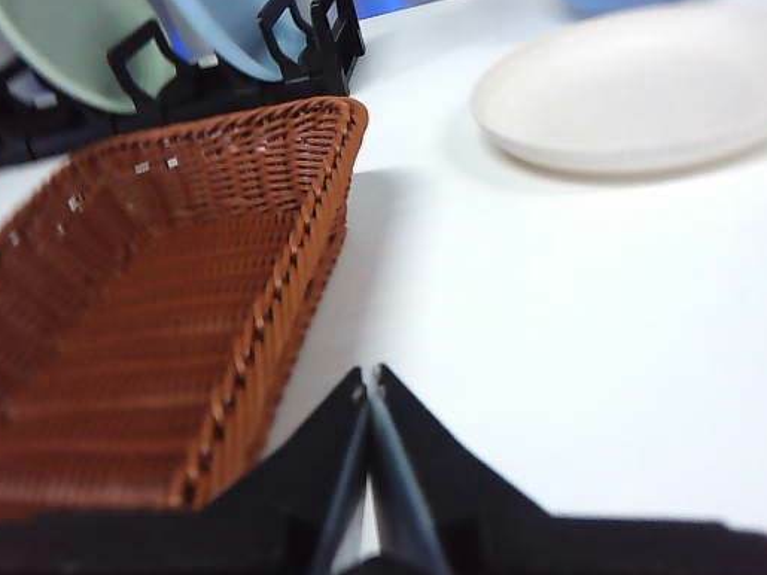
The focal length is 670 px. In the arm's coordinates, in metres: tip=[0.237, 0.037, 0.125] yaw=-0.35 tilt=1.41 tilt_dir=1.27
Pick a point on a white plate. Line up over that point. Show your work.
White plate: pixel (657, 84)
Where the gripper would land: below the picture
Offset right in the picture: about 0.166 m
Offset up in the picture: about 0.338 m
Picture right, in the arm's axes = (cos(yaw), sin(yaw)) = (cos(-0.35), sin(-0.35)) = (0.939, -0.343)
Picture up, in the arm's axes = (-sin(yaw), cos(yaw)) = (0.343, 0.939)
Move = offset right * picture right + offset up * picture up = 0.166 * (0.939, -0.343) + 0.338 * (0.343, 0.939) = (0.272, 0.260) m
Goal = tip + move = (0.237, 0.037) + (0.272, 0.260) = (0.509, 0.297) m
Length of the move = sqrt(0.272^2 + 0.260^2) = 0.376 m
Lined up before moving (within 0.02 m)? 0.376 >= 0.02, so no
